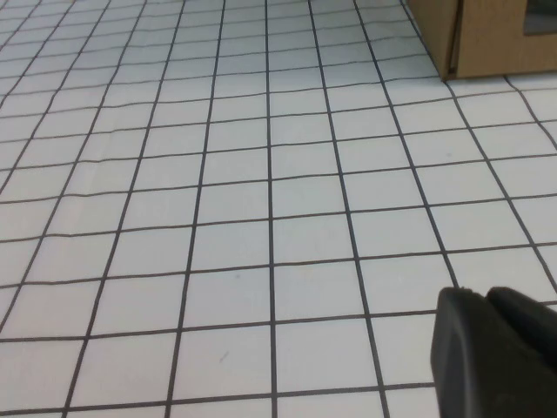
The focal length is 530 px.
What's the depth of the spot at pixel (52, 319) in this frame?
298mm

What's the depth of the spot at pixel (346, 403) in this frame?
241mm

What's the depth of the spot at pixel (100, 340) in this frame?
284mm

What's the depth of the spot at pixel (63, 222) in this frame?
363mm

